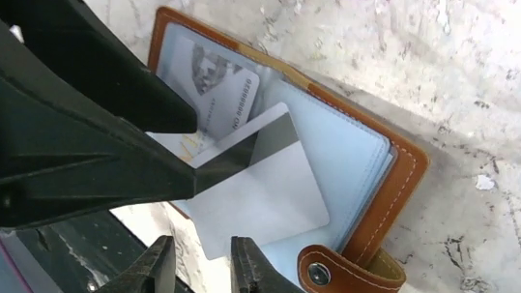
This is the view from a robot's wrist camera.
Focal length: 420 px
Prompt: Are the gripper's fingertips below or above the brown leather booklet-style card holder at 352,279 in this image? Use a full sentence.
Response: The gripper's fingertips appear above the brown leather booklet-style card holder at 352,279 in the image.

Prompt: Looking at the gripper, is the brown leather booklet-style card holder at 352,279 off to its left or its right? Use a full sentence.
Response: Measured against the claw, the brown leather booklet-style card holder lies right.

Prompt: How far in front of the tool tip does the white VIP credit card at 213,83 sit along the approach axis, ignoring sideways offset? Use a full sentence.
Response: In the gripper's forward direction, the gap from the tips to the white VIP credit card at 213,83 measures 90 mm.

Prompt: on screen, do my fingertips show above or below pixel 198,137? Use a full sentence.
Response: The fingertips appear below pixel 198,137 in the picture.

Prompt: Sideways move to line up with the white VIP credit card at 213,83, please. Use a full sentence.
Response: The lateral move that lines the hand up with the white VIP credit card at 213,83 is 3 mm to the right.

